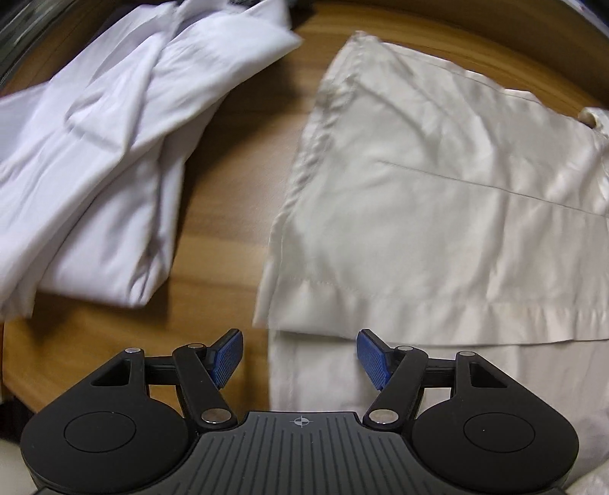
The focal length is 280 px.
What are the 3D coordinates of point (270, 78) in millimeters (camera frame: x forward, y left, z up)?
(224, 32, 165)

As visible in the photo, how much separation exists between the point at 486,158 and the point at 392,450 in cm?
23.0

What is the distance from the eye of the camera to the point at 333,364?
6.41 inches

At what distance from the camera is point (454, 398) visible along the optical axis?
6.1 centimetres

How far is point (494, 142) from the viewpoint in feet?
0.636

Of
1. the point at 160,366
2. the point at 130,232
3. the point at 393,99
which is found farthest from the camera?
the point at 393,99

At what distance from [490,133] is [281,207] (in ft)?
0.647

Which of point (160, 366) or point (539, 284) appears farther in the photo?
point (539, 284)

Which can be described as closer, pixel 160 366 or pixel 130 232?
pixel 160 366

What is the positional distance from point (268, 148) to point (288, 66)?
103mm

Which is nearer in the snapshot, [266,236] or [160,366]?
[160,366]

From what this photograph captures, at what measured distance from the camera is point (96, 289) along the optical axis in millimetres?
148

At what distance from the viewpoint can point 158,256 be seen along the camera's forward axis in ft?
0.554

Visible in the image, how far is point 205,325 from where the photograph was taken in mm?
172

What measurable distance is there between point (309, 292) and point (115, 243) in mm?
127

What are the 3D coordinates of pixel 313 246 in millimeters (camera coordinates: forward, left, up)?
(181, -6, 7)

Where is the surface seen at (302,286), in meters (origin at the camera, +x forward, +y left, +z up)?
(0.172, 0.001, -0.017)

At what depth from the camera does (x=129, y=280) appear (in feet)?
0.488

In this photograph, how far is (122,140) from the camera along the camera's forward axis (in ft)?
0.466

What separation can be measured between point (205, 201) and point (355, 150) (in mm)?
116

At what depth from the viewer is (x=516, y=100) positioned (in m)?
0.205

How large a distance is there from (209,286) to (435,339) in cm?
15.0

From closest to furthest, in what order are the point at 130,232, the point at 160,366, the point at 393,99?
1. the point at 160,366
2. the point at 130,232
3. the point at 393,99
